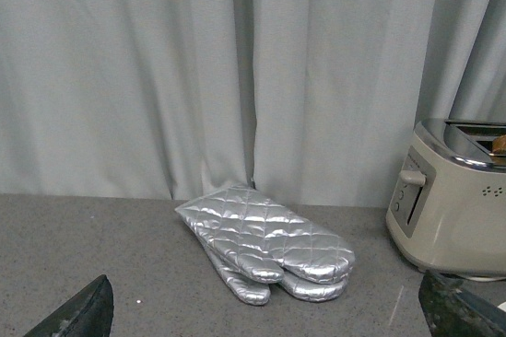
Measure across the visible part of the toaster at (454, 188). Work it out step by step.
Real size ~ 22.0 cm
Edge pixels: (454, 121), (454, 273)
Size in the image = 273 - 121 = 152 px
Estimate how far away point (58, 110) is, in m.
0.60
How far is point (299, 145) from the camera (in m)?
0.61
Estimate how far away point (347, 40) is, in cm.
52.5
